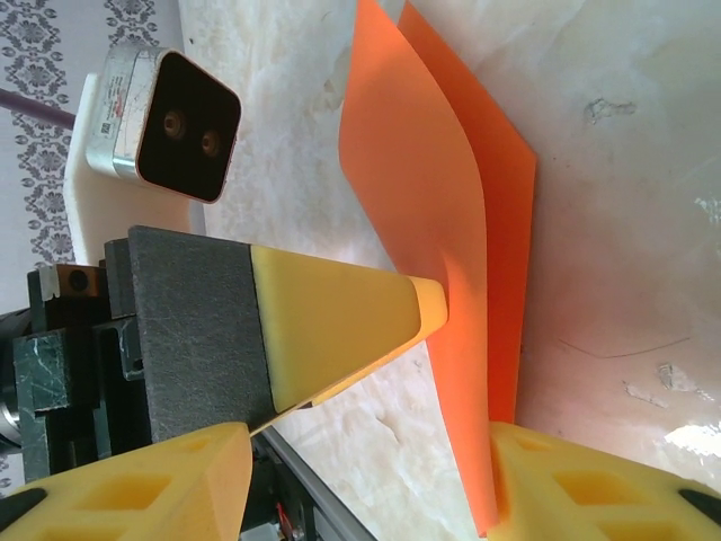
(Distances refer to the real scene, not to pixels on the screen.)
How long would a straight line from the spot at pixel (340, 241) to the spot at pixel (681, 347) be? Round it. Don't use digits. nineteen centimetres
How far is the spot at pixel (236, 33) from the spot at pixel (671, 441)? Round it. Don't use digits. forty-five centimetres
The spot at pixel (340, 241) nearer to the lens than the spot at pixel (714, 355)? Yes or no? no
The spot at pixel (260, 400) or the spot at pixel (236, 33): which one is farther away from the camera? the spot at pixel (236, 33)
Quick one: depth of the spot at pixel (671, 441)? Round it. Don't use digits. eleven centimetres
Find the distance between the spot at pixel (681, 347) and the camera. Round it. Don't use digits. eleven centimetres
